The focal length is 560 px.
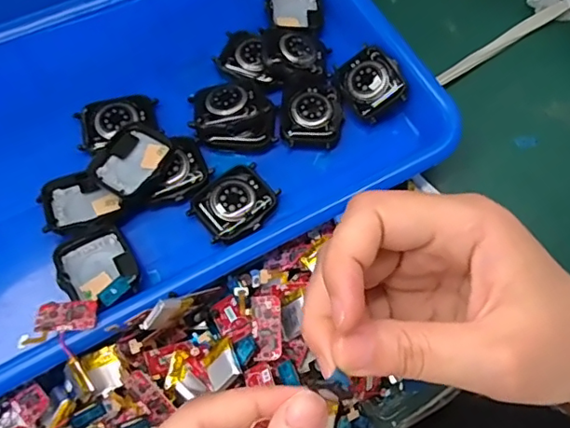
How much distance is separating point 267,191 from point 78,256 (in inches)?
4.21

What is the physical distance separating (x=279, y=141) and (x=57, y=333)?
0.16 m

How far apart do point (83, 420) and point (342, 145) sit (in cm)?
20.1

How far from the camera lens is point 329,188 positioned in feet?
1.06

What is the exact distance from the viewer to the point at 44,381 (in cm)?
27.3

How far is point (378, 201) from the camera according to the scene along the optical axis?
18.2 centimetres

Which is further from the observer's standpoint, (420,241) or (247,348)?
(247,348)

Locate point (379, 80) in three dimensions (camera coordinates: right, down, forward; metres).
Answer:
(0.058, -0.081, 0.335)

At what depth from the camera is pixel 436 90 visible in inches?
12.96

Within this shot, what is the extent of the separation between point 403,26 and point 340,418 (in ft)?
0.91

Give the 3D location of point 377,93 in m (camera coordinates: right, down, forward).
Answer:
(0.057, -0.073, 0.334)

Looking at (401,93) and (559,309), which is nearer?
(559,309)

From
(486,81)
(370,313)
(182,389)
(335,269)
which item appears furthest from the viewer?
(486,81)

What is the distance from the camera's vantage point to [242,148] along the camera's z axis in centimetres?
33.0

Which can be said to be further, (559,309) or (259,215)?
(259,215)

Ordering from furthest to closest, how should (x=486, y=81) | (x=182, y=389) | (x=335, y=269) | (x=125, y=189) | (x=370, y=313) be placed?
(x=486, y=81) > (x=125, y=189) > (x=182, y=389) > (x=370, y=313) > (x=335, y=269)

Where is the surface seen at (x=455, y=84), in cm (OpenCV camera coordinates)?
(12.0, -9.1, 38.3)

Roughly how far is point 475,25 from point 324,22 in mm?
116

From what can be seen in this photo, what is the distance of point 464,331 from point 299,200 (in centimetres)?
15.4

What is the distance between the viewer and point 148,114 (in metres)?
0.33

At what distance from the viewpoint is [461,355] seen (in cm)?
17.6

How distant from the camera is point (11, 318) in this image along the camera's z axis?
1.033 ft

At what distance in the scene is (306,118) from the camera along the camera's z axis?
332 mm
